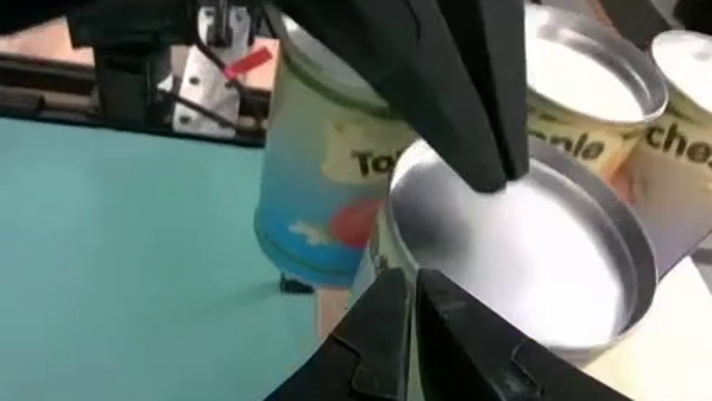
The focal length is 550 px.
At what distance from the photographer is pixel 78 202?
399mm

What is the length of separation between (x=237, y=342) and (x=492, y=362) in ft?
1.016

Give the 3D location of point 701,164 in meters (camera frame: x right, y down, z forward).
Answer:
(0.126, -0.013, 0.196)

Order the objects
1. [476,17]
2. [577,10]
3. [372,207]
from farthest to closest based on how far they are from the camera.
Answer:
[577,10] → [372,207] → [476,17]

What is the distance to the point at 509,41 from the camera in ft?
0.387

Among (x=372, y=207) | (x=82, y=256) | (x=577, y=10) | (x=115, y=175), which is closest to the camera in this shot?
(x=372, y=207)

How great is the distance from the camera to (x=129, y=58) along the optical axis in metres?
0.405

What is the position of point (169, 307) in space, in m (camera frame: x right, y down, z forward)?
(-0.121, 0.070, 0.361)

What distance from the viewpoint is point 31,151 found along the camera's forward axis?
417 mm

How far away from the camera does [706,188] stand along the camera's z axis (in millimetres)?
201

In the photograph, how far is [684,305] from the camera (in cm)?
25.6

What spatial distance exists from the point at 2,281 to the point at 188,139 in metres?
0.170

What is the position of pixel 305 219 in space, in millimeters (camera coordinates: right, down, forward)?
(-18, 7, 198)

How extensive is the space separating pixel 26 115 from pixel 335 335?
0.444 m

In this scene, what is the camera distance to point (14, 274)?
0.354 metres

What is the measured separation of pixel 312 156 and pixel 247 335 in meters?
0.217

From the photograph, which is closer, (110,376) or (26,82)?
(110,376)

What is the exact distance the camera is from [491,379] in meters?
0.064

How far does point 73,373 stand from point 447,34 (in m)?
0.308

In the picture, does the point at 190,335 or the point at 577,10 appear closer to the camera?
the point at 190,335

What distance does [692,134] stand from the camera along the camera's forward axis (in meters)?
0.192

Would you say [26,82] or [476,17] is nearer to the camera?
[476,17]
